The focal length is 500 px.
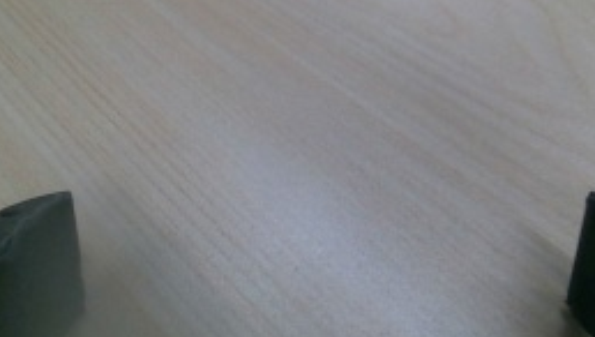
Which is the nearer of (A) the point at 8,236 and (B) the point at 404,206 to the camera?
(A) the point at 8,236

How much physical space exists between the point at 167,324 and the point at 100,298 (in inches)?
0.55

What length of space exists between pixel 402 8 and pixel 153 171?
0.078 m

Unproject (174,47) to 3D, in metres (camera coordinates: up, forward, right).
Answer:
(0.030, 0.124, -0.031)

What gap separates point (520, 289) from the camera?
9.9cm

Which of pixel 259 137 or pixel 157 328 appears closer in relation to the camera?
pixel 157 328

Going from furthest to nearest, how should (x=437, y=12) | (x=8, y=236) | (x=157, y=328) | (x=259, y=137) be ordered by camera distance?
(x=437, y=12) → (x=259, y=137) → (x=157, y=328) → (x=8, y=236)

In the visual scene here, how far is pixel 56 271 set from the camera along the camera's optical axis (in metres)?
0.075

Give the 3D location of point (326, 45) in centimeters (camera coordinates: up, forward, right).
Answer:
(3.1, 12.7, 0.7)

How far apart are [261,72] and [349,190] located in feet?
0.121

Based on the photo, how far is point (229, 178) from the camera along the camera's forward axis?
10.7 centimetres

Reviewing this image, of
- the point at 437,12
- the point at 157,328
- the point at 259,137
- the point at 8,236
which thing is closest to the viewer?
the point at 8,236

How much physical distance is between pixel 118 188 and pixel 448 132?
0.075 meters

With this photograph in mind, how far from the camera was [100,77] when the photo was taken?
0.119 metres

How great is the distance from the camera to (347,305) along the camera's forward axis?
9.6 cm

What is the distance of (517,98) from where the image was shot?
12.2 centimetres

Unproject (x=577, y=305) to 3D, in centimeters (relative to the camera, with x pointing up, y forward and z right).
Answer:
(-2.5, 9.3, 5.2)

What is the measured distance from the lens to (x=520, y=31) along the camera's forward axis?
5.23 inches

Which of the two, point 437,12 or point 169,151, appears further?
point 437,12

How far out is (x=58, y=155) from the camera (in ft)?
0.354

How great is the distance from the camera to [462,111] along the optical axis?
0.392ft

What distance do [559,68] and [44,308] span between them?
0.125 meters

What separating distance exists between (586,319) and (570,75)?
0.065m
